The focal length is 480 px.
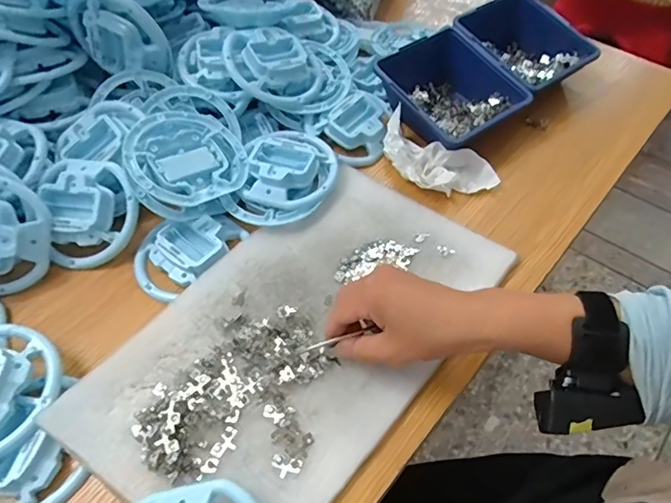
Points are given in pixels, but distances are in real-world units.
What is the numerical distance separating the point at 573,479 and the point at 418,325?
252mm

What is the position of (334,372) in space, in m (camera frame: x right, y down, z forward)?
(0.000, 0.095, 0.377)

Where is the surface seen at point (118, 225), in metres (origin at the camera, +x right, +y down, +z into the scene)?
(-0.196, -0.024, 0.466)

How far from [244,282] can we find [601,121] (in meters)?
0.467

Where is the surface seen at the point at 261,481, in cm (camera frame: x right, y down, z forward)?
(-5.0, 15.9, 33.8)

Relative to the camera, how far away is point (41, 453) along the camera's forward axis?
0.364 metres

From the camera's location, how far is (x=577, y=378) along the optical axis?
0.312 m

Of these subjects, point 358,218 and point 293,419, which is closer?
point 293,419

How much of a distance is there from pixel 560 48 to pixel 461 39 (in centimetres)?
13.0

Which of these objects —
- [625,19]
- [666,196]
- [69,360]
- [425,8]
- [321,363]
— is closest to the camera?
[321,363]

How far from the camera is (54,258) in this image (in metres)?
0.473

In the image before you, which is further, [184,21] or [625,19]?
[625,19]

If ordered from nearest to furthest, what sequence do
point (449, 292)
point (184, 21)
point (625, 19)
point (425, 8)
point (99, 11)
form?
1. point (449, 292)
2. point (99, 11)
3. point (184, 21)
4. point (425, 8)
5. point (625, 19)

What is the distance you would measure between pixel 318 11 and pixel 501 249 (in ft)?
1.201

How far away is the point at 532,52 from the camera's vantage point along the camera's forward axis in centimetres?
58.0

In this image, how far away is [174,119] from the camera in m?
0.481

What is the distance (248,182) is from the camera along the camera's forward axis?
0.484m

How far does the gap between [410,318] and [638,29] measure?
121.9 centimetres

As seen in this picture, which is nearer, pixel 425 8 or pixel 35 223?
pixel 35 223

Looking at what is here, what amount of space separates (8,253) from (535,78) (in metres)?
0.551

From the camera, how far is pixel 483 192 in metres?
0.475

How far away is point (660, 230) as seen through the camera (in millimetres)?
1208

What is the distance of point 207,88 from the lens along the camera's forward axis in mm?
512
